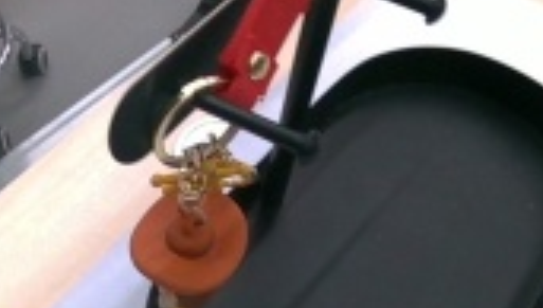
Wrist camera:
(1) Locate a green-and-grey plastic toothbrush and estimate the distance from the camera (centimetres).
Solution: not in frame
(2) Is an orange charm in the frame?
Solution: yep
